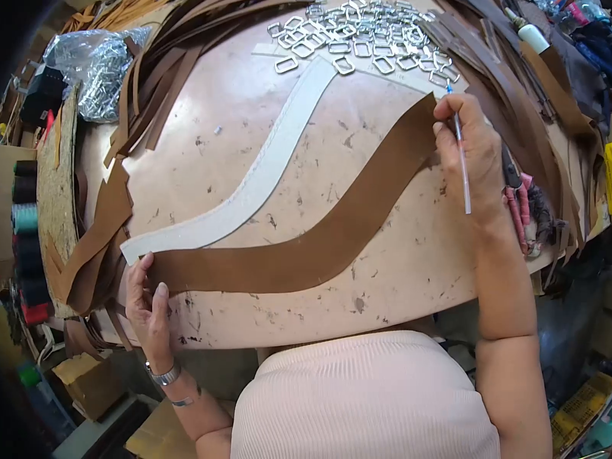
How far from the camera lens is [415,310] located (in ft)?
0.72

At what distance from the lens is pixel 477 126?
0.13m

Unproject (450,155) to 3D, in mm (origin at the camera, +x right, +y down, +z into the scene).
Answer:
(114, -61, 157)

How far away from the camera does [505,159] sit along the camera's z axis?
188mm

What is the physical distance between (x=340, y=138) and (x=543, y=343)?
2005mm

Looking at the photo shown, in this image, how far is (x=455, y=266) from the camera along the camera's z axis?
0.703 ft

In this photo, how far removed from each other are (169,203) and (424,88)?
1.038 ft

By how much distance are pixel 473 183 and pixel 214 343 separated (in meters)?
0.31

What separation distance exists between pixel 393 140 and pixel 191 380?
0.38m

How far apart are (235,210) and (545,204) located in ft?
1.24

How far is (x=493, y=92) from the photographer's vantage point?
0.18 meters

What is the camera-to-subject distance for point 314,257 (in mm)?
228

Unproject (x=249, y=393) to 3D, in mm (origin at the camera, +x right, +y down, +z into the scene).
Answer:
(-68, 180, 209)

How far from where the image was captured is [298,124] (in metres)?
0.22

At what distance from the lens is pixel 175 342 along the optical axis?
24.8 centimetres

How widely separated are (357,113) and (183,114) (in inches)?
8.04

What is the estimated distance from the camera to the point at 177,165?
9.35 inches

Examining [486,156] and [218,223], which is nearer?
[486,156]

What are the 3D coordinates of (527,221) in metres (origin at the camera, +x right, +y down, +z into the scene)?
(0.264, -0.011, 0.187)

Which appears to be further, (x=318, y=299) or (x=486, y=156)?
(x=318, y=299)
